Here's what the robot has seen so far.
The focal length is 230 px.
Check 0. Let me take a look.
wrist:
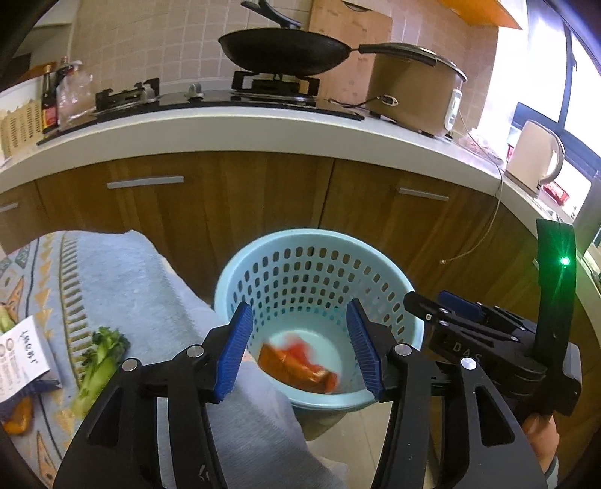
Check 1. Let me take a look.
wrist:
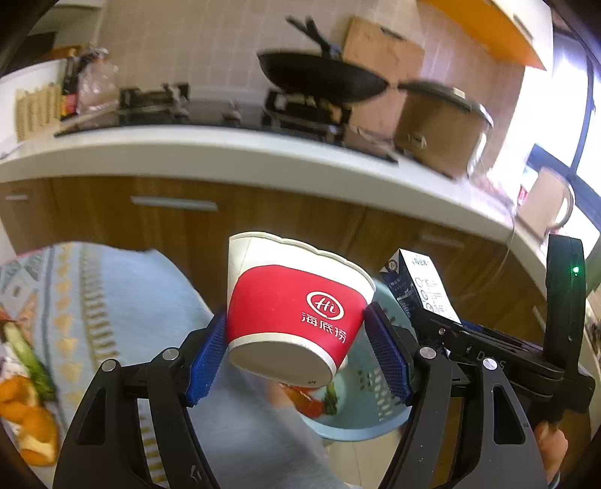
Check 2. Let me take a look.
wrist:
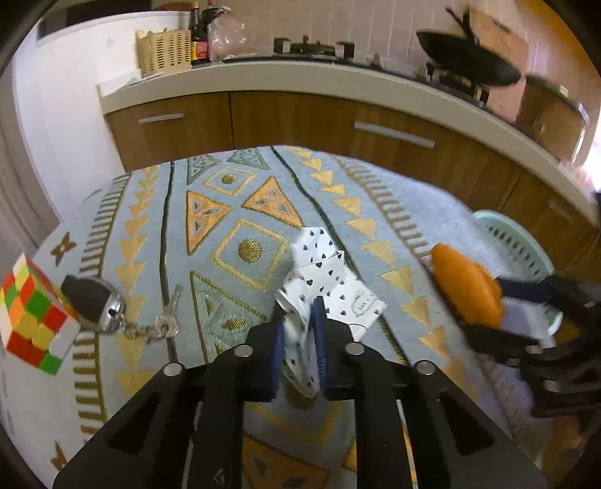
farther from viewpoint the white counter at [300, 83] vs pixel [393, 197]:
the white counter at [300, 83]
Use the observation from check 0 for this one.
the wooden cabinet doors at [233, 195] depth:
14 inches
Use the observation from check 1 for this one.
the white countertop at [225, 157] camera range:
10 inches
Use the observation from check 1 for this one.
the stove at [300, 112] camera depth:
19 inches
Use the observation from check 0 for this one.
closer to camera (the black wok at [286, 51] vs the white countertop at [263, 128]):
the white countertop
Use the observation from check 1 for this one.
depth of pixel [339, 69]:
13 inches
